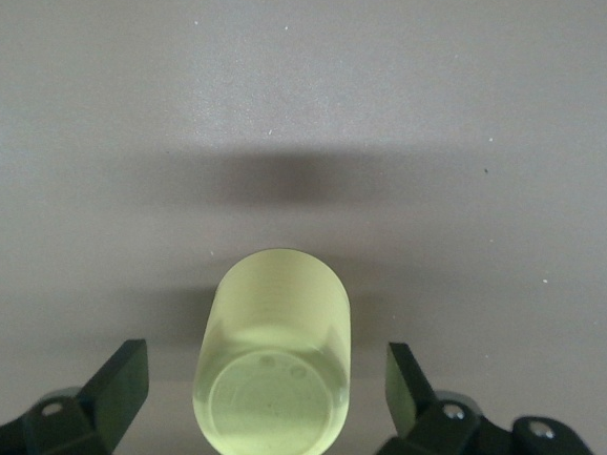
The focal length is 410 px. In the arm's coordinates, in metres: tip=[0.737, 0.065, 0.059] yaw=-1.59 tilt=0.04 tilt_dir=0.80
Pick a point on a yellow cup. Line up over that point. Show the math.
Yellow cup: at (270, 394)
Going straight down, the gripper lands at: (270, 352)
Offset right in the image ~ 0.002 m
Offset up in the image ~ -0.003 m
Image right, in the arm's axes = (cos(yaw), sin(yaw)) = (cos(-1.59), sin(-1.59)) = (-0.019, -1.000)
Image up, in the arm's axes = (-sin(yaw), cos(yaw)) = (1.000, -0.019)
Move = offset right * image right + offset up * image up = 0.002 * (-0.019, -1.000) + (-0.003) * (1.000, -0.019) = (-0.003, -0.002) m
New position = tip + move = (0.737, 0.065) + (-0.003, -0.002) = (0.734, 0.063) m
Distance to move = sqrt((-0.003)**2 + (-0.002)**2) = 0.004 m
Lined up already (within 0.02 m)? 0.004 < 0.02, so yes
